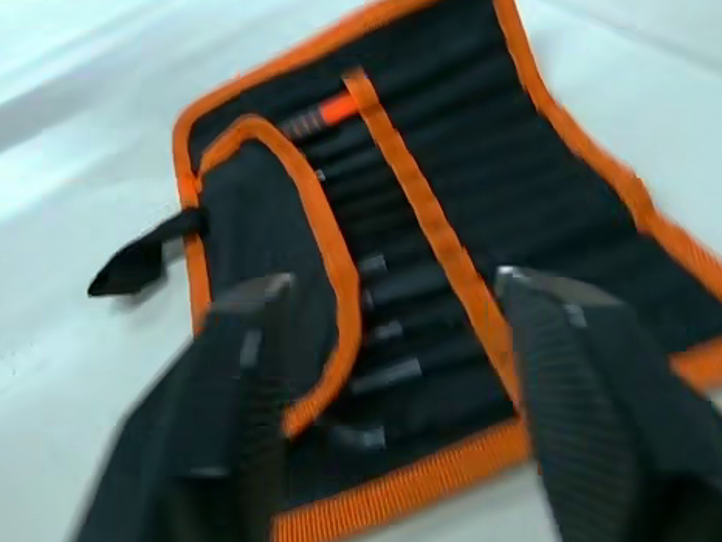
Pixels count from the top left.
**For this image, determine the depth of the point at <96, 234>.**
I'd say 10.7 inches.

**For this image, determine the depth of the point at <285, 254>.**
I'd say 8.6 inches.

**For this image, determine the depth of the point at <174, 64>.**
I'd say 14.3 inches.

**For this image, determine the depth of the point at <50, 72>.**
I'd say 15.7 inches.

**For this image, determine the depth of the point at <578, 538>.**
I'd say 2.9 inches.

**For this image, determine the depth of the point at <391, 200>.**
I'd say 8.9 inches.

